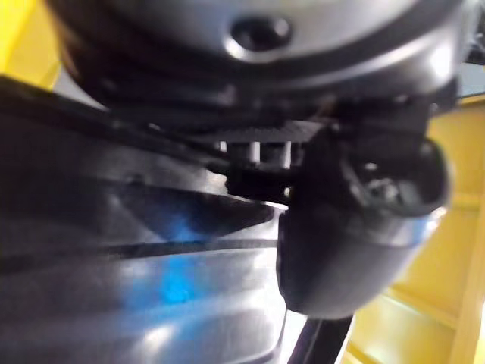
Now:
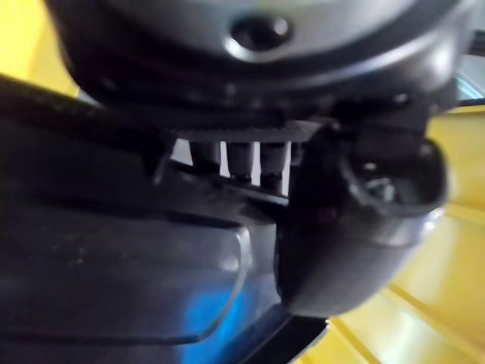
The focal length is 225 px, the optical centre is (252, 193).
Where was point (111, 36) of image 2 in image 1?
on the gripper
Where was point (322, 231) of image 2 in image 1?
on the gripper
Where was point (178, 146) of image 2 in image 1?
hidden
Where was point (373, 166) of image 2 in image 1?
on the gripper
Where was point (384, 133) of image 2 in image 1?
on the gripper
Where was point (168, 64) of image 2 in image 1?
on the gripper
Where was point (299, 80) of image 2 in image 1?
on the gripper
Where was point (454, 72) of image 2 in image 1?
on the gripper
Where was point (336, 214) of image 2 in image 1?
on the gripper
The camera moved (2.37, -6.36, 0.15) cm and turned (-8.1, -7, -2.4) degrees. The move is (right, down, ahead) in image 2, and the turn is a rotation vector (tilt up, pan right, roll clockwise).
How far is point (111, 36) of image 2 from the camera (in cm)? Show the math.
Match in image 1: it moves with the camera, so can't triangulate
Estimated depth ≈ 4.5 cm
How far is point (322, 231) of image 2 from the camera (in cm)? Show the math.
Match in image 1: it moves with the camera, so can't triangulate
Estimated depth ≈ 6.2 cm
